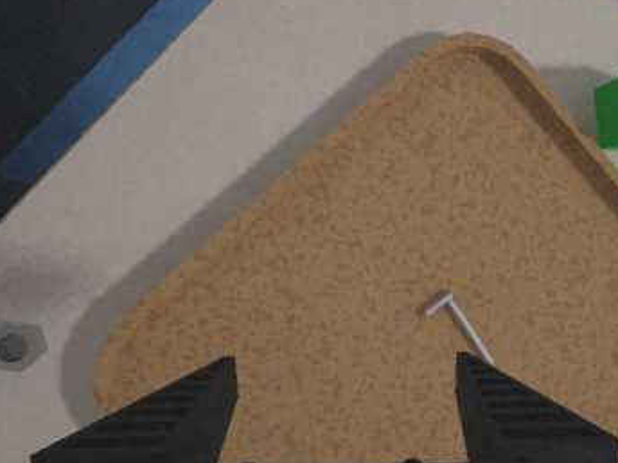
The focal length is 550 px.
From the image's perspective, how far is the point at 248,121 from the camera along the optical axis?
0.286 meters

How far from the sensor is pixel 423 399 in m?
0.286

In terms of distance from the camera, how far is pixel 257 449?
0.278m

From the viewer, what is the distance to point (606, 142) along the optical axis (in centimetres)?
29.7

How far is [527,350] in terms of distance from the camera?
0.293 metres

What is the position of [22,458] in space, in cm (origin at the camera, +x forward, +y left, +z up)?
(27.2, 12.6, -10.2)

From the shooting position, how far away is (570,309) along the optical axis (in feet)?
0.971

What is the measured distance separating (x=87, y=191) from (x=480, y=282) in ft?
0.669

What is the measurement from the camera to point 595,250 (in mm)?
299

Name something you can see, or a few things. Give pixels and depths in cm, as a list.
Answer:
- tray [423, 228]: 28.9 cm
- nut [2, 354]: 26.7 cm
- hex key [462, 322]: 28.5 cm

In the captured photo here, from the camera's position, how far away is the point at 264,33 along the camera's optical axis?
0.945ft

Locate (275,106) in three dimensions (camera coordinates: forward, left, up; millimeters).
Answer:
(287, 16, 65)
